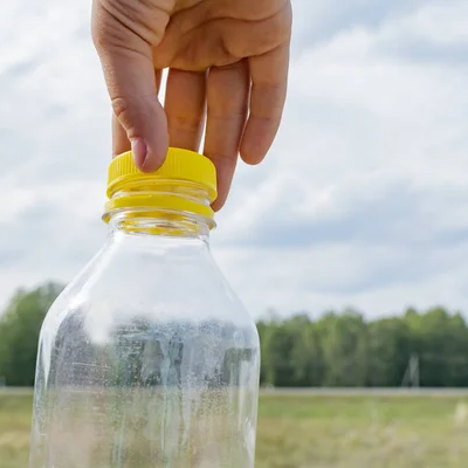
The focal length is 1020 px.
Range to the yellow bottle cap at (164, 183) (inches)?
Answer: 14.5 inches
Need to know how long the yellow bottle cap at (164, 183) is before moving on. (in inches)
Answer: 1.6 inches
